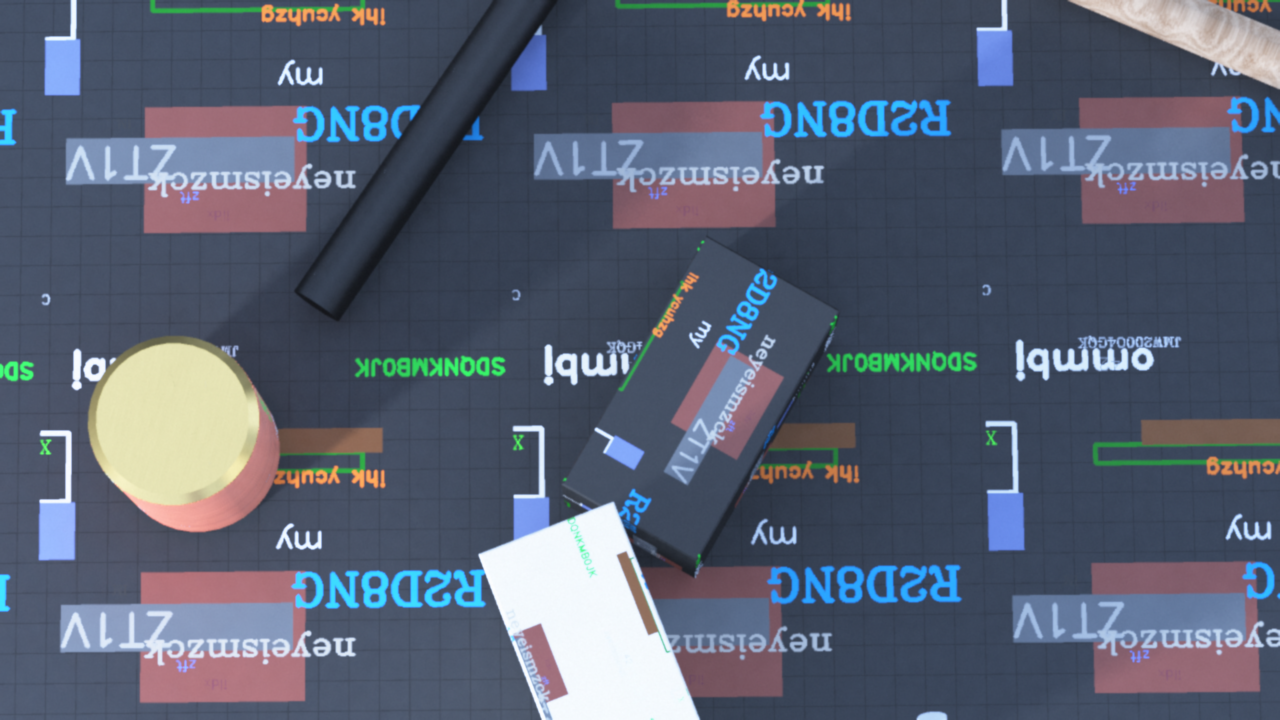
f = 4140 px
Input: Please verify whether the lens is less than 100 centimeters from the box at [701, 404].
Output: no
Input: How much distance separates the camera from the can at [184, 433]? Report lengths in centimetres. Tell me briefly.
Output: It's about 178 centimeters away.
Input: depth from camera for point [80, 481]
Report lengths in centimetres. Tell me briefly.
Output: 189 centimeters.
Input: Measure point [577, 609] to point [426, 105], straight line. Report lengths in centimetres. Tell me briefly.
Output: The distance is about 32 centimeters.
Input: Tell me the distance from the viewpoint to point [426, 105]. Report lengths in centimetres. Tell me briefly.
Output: Roughly 189 centimeters.
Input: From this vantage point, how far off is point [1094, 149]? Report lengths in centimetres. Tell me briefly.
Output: It's roughly 191 centimeters from the lens.
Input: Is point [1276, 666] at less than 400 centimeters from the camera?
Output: yes
